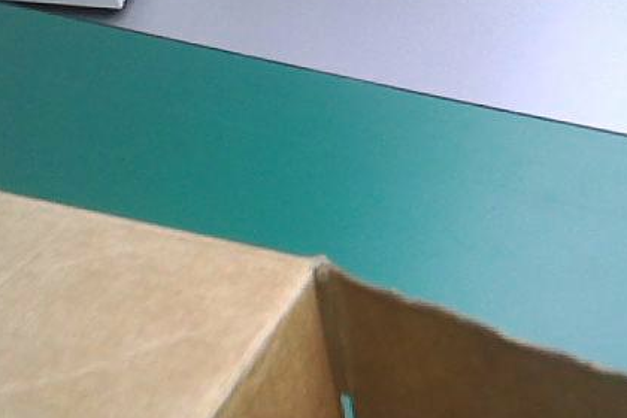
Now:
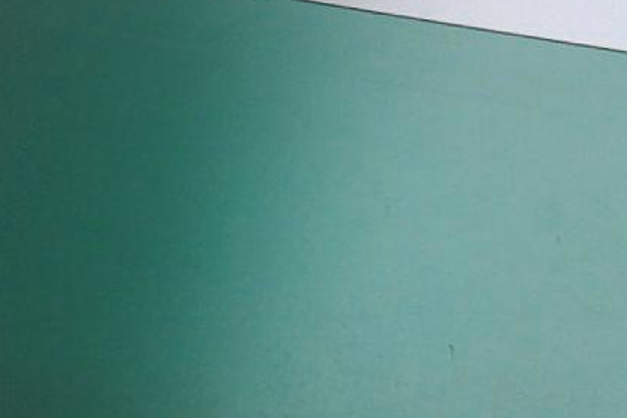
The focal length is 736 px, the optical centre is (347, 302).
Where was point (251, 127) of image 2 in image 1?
[389, 242]
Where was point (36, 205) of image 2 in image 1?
hidden
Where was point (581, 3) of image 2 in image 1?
out of view
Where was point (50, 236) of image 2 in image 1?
hidden
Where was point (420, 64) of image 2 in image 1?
[588, 184]
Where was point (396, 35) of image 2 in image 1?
[562, 149]
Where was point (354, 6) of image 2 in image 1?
[515, 115]
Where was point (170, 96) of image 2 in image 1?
[305, 202]
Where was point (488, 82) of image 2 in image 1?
out of view
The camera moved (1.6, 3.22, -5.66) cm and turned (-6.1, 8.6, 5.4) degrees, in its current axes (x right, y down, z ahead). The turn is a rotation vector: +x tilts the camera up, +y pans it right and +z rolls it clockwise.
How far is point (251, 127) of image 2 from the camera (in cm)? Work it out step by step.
Same point in image 1: (389, 242)
Lens distortion: small
With the camera's turn undone = (389, 242) rotated by (6.1, -8.6, -5.4) degrees = (268, 163)
Shift in y = 163 - 127 = 36 px
Pixels from centre = 163 - 302 = -139 px
Depth = (focal length * move down - pixels from centre * move ahead) / shift = (736 * 3.22 - (-139) * (-5.66)) / 36 = (2369.92 - 786.74) / 36 = 1583.18 / 36 = 44.0 cm
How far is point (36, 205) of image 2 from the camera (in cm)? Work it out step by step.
Same point in image 1: hidden, so can't triangulate
Estimated depth ~ 42.3 cm
